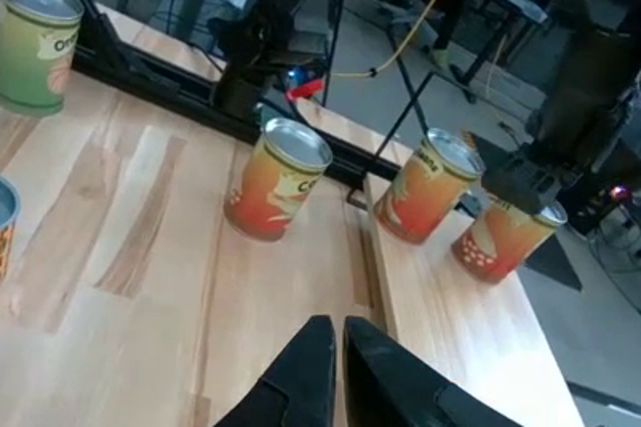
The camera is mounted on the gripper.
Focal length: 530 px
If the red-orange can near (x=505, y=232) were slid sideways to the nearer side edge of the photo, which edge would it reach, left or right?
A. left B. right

B

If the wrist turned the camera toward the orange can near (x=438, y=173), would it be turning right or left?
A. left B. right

B

